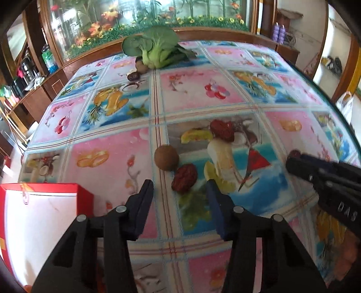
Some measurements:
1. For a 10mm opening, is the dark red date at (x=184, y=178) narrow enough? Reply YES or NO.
NO
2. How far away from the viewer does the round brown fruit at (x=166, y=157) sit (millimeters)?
118mm
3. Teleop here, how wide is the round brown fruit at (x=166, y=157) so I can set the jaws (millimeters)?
22mm
